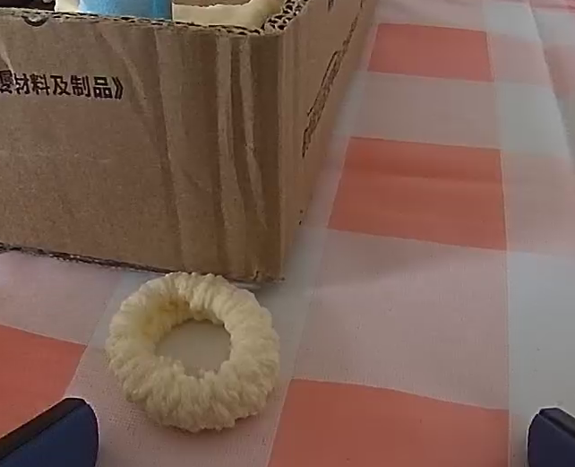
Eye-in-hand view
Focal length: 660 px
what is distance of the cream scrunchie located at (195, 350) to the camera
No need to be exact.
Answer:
6 inches.
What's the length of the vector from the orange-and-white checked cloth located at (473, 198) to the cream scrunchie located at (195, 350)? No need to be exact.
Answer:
4 inches.
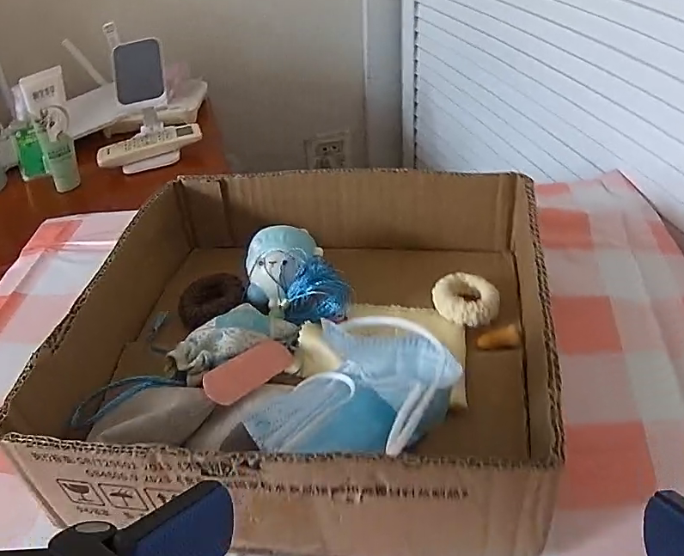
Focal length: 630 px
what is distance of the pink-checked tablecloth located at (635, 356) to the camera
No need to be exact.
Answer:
14 inches.
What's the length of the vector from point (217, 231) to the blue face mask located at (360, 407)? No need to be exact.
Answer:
9 inches.
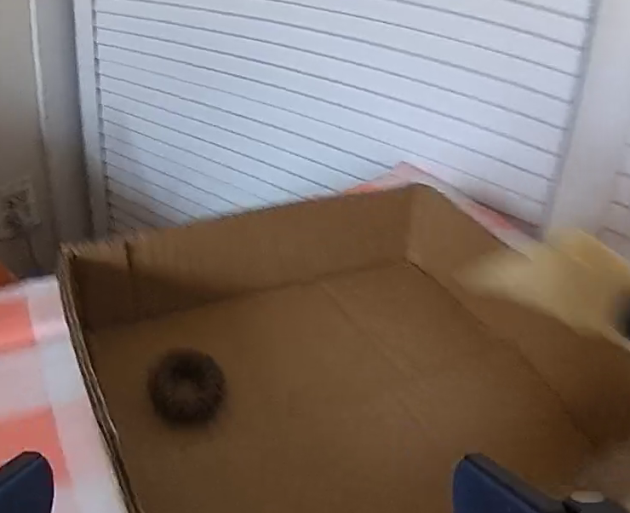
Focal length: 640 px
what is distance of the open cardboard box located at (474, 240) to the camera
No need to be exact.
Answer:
16 inches.
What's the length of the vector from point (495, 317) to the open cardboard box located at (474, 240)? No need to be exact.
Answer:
2 inches.
